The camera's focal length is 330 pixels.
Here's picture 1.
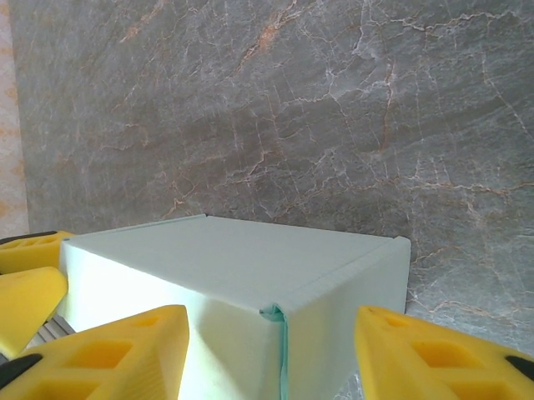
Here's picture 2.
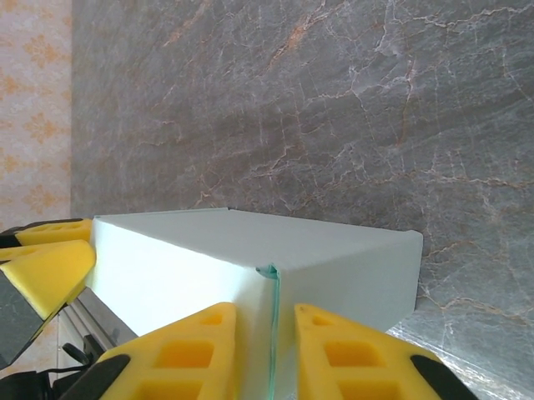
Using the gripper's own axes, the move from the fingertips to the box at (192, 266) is 2.7 centimetres to the left, 0.3 centimetres up and 2.1 centimetres forward.
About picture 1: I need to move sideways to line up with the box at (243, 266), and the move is 1.1 centimetres to the left.
